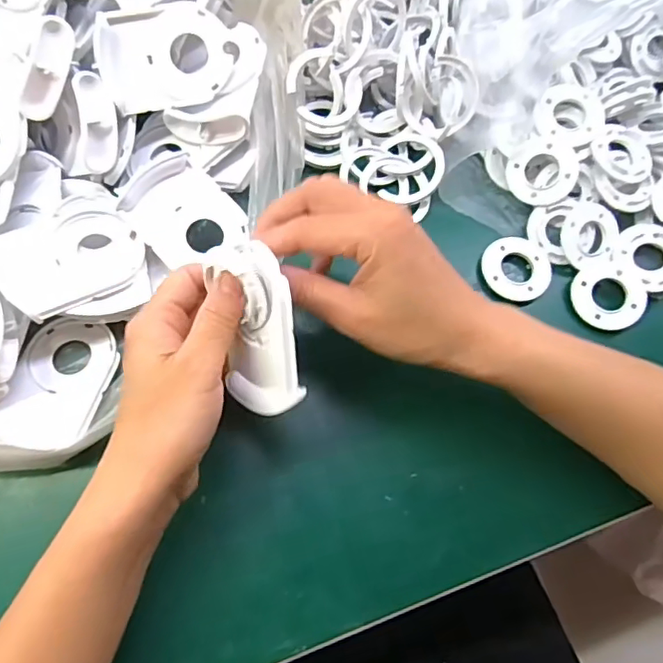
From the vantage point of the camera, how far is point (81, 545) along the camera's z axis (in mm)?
232

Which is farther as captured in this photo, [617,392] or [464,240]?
[464,240]

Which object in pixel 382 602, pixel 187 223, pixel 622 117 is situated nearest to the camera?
pixel 382 602

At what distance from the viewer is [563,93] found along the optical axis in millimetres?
393

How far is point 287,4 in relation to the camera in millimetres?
354

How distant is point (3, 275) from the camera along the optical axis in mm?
293

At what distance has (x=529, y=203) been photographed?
1.277 feet

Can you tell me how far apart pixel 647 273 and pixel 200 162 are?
299mm

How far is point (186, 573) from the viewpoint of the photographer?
30.1cm

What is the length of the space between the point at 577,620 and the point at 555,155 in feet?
3.197

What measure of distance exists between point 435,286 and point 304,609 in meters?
0.185

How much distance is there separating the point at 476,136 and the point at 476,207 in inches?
1.94

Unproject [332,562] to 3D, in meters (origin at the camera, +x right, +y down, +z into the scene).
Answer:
(-0.001, 0.127, 0.311)

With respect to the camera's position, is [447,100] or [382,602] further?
[447,100]

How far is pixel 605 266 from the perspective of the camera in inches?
15.01

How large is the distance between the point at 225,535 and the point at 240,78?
0.919 feet

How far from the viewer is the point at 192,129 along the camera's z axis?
14.09 inches

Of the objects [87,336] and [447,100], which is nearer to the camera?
[87,336]

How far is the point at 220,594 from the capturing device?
301mm

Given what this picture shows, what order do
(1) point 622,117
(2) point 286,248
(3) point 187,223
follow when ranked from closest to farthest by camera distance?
(2) point 286,248
(3) point 187,223
(1) point 622,117

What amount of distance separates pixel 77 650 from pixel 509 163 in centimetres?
37.7

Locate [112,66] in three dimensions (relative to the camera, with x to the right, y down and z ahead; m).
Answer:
(-0.136, -0.164, 0.332)

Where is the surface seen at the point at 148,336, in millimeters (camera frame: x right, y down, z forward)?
(-88, 2, 262)
